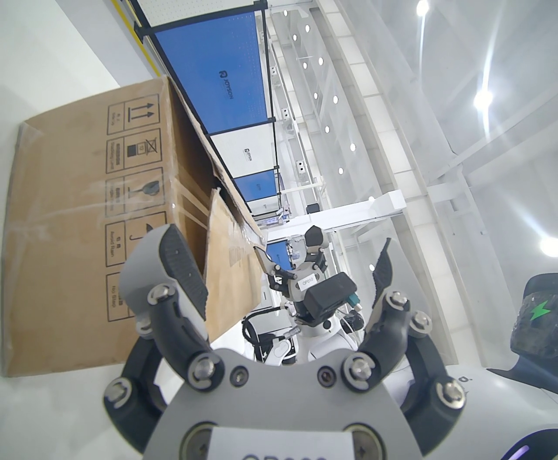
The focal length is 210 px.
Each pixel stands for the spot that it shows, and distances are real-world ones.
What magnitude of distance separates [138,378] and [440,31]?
6.109 m

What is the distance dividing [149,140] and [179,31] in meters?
2.524

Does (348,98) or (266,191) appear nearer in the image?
(266,191)

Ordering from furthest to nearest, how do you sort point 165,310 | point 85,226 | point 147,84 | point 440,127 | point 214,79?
1. point 440,127
2. point 214,79
3. point 147,84
4. point 85,226
5. point 165,310

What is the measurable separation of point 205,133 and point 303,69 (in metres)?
6.516

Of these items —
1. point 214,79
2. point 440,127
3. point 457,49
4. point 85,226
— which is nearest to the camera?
point 85,226

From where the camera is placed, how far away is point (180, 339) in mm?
66

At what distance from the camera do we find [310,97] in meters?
7.508

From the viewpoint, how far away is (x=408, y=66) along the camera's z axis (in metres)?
4.635

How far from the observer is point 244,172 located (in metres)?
4.253

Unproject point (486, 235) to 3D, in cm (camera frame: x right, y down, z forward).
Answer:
(438.8, 13.4, 430.9)

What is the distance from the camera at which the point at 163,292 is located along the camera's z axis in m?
0.075

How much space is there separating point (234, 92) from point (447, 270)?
6.314 meters

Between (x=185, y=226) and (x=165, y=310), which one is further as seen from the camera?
(x=185, y=226)

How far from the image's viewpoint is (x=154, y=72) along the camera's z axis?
1884mm

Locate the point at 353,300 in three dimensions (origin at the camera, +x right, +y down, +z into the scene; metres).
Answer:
(0.090, 0.093, 0.272)

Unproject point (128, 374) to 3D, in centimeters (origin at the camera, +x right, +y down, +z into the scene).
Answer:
(-5.5, 5.1, 6.9)

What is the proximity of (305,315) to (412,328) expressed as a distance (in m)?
0.292

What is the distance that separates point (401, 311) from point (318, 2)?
9162 mm

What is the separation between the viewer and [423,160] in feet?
17.529

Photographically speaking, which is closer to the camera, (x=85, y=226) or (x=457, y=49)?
(x=85, y=226)

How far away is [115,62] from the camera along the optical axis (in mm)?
1338

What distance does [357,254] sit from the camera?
712.4 centimetres
